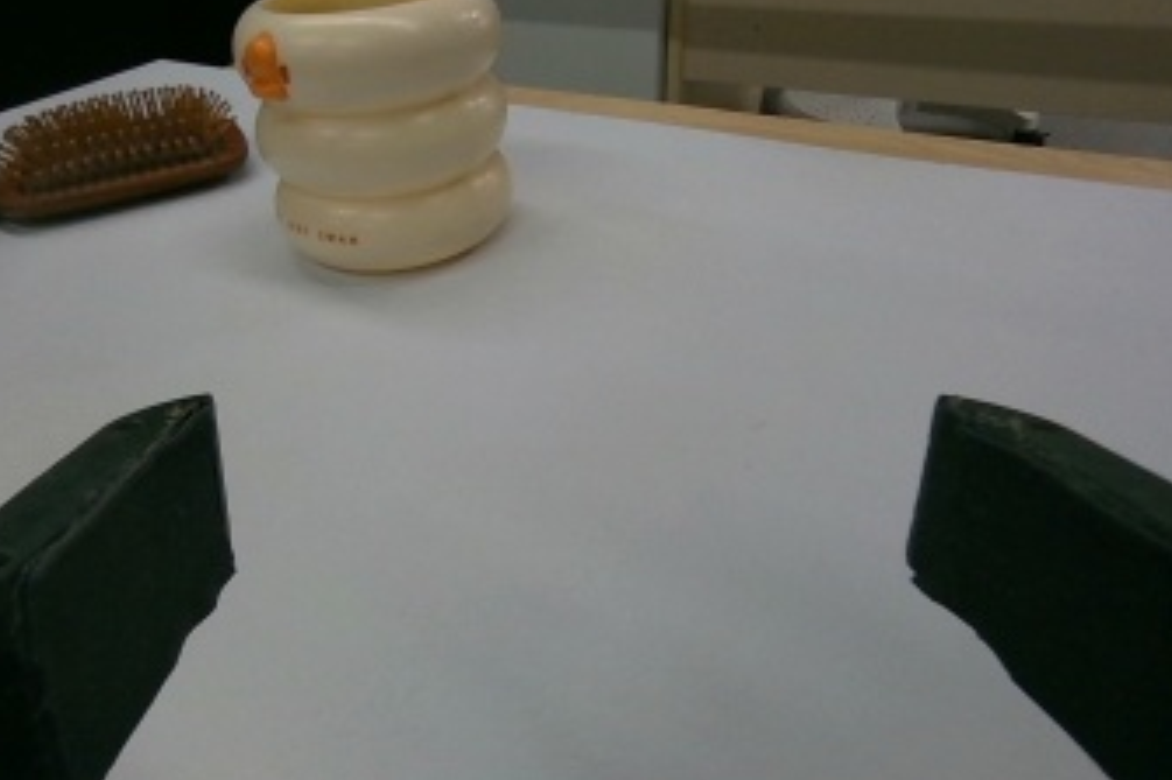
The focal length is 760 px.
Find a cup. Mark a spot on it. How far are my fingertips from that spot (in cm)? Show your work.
Where the fingertips would meet: at (558, 421), depth ≈ 11.2 cm
Cup: at (383, 117), depth ≈ 27.6 cm
Ahead = object depth - fingertip depth = 27.6 - 11.2 = 16.4 cm
Right of the fingertips ≈ -5.1 cm
Down from the fingertips ≈ -10.1 cm
Distance = √(ahead² + right² + down²) = √(16.4² + (-5.1)² + (-10.1)²) = 19.9 cm
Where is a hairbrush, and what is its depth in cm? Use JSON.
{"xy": [110, 148], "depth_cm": 39.5}
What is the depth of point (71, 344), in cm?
29.2
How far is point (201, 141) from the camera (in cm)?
40.5
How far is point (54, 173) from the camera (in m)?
0.382
